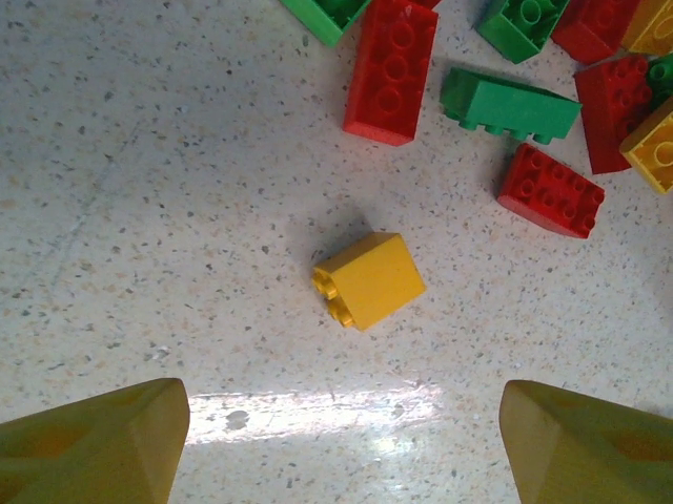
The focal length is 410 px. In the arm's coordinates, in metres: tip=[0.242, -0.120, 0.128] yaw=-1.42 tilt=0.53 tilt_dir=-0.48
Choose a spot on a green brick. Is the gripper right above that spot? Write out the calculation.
Green brick: pixel (328, 18)
Spot straight below the gripper: (266, 309)
Error right in the image ≈ 0.024 m
Error up in the image ≈ 0.134 m
Image right, in the arm's axes = (cos(yaw), sin(yaw)) = (cos(-1.42), sin(-1.42)) = (0.150, -0.989)
Image up, in the arm's axes = (-sin(yaw), cos(yaw)) = (0.989, 0.150)
Move = error right × image right + error up × image up = 0.024 × (0.150, -0.989) + 0.134 × (0.989, 0.150) = (0.136, -0.004) m
Goal = tip + move = (0.242, -0.120) + (0.136, -0.004) = (0.378, -0.124) m
Distance to move = √(0.136² + (-0.004)²) = 0.136 m
Lined up (within 0.02 m)? 0.136 ≥ 0.02, so no
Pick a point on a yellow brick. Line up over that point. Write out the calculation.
Yellow brick: pixel (372, 278)
Spot straight below the gripper: (266, 309)
Error right in the image ≈ 0.043 m
Error up in the image ≈ 0.017 m
Image right, in the arm's axes = (cos(yaw), sin(yaw)) = (cos(-1.42), sin(-1.42)) = (0.150, -0.989)
Image up, in the arm's axes = (-sin(yaw), cos(yaw)) = (0.989, 0.150)
Move = error right × image right + error up × image up = 0.043 × (0.150, -0.989) + 0.017 × (0.989, 0.150) = (0.023, -0.040) m
Goal = tip + move = (0.242, -0.120) + (0.023, -0.040) = (0.265, -0.160) m
Distance to move = √(0.023² + (-0.040)²) = 0.046 m
Lined up before the move (within 0.02 m)? 0.046 ≥ 0.02, so no
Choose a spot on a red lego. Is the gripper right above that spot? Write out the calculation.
Red lego: pixel (543, 191)
Spot straight below the gripper: (266, 309)
Error right in the image ≈ 0.149 m
Error up in the image ≈ 0.060 m
Image right, in the arm's axes = (cos(yaw), sin(yaw)) = (cos(-1.42), sin(-1.42)) = (0.150, -0.989)
Image up, in the arm's axes = (-sin(yaw), cos(yaw)) = (0.989, 0.150)
Move = error right × image right + error up × image up = 0.149 × (0.150, -0.989) + 0.060 × (0.989, 0.150) = (0.082, -0.138) m
Goal = tip + move = (0.242, -0.120) + (0.082, -0.138) = (0.324, -0.258) m
Distance to move = √(0.082² + (-0.138)²) = 0.161 m
Lined up (within 0.02 m)? 0.161 ≥ 0.02, so no
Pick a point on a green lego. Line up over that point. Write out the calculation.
Green lego: pixel (498, 104)
Spot straight below the gripper: (266, 309)
Error right in the image ≈ 0.109 m
Error up in the image ≈ 0.101 m
Image right, in the arm's axes = (cos(yaw), sin(yaw)) = (cos(-1.42), sin(-1.42)) = (0.150, -0.989)
Image up, in the arm's axes = (-sin(yaw), cos(yaw)) = (0.989, 0.150)
Move = error right × image right + error up × image up = 0.109 × (0.150, -0.989) + 0.101 × (0.989, 0.150) = (0.116, -0.093) m
Goal = tip + move = (0.242, -0.120) + (0.116, -0.093) = (0.358, -0.213) m
Distance to move = √(0.116² + (-0.093)²) = 0.149 m
Lined up before the move (within 0.02 m)? 0.149 ≥ 0.02, so no
